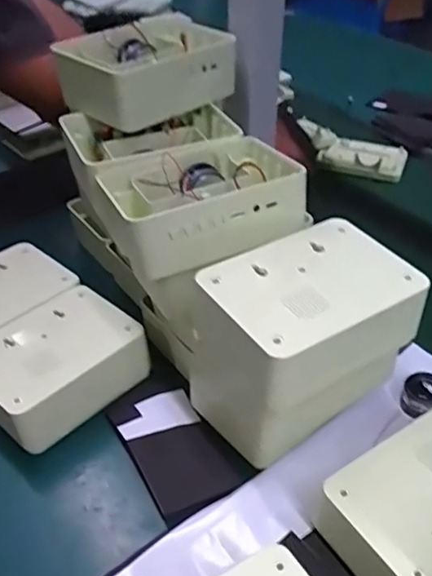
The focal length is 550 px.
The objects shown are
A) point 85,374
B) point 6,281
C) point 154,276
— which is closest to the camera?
point 154,276

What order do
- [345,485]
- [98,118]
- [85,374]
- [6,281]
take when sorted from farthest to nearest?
[6,281] → [98,118] → [85,374] → [345,485]

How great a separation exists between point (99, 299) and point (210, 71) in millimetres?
233

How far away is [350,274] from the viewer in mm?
385

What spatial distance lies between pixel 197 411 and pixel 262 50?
0.340m

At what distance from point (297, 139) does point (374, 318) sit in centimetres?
55.9

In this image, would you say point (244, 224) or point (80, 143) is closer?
point (244, 224)

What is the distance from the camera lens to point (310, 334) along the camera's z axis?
33.9 centimetres

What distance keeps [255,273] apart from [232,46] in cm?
25.7

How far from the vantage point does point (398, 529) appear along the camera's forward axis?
0.349 m

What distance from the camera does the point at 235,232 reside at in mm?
422

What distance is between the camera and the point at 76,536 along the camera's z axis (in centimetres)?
41.7

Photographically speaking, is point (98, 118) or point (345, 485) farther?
point (98, 118)

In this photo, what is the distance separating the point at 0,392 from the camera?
1.513 feet

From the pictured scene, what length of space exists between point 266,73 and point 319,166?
374 mm

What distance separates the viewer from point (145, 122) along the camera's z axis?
52.1cm

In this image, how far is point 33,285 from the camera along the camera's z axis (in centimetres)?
57.0

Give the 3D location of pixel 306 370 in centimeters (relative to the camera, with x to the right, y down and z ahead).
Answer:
(5.9, 5.4, 35.0)

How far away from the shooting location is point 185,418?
0.490 metres

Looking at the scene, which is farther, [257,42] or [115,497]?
[257,42]

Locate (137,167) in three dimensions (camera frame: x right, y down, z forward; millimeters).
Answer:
(-62, -94, 463)

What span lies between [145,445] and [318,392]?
0.166m

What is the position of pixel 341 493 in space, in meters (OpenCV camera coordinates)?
(0.088, 0.145, 0.370)
